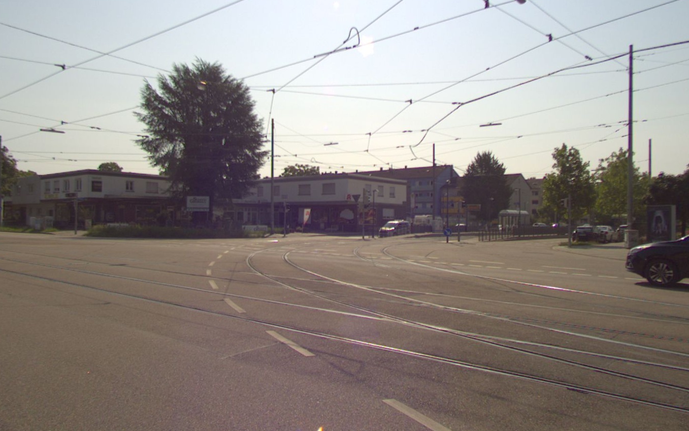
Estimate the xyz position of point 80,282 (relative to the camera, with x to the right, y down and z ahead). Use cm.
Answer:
(-637, 158, 1188)

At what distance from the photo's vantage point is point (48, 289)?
10.4 m

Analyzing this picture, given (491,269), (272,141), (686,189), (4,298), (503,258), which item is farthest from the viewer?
(272,141)

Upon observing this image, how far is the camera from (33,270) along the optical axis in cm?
1448

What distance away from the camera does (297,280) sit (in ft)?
43.0

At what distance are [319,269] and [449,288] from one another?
5038 millimetres

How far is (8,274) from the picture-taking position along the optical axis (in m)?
13.3

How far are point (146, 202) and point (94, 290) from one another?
171 ft

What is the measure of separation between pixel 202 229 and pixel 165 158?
10.4m

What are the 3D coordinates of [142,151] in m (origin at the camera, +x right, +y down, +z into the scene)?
(-21.75, -6.72, 53.15)

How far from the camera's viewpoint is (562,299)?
34.8 ft

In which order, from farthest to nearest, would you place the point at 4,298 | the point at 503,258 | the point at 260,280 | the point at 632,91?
the point at 632,91
the point at 503,258
the point at 260,280
the point at 4,298

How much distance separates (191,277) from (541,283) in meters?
9.29

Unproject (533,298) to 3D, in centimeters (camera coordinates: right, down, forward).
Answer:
(388, 165, 1071)

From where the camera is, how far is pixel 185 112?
53534mm

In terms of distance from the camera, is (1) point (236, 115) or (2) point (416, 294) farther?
(1) point (236, 115)

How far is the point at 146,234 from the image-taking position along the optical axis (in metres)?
43.5

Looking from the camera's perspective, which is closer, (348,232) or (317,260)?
(317,260)

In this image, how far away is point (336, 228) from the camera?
65.8 m

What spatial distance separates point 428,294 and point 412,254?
49.9ft

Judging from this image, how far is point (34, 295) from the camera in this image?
9.66m

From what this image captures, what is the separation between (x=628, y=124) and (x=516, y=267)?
18447 mm

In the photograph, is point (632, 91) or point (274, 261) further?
point (632, 91)
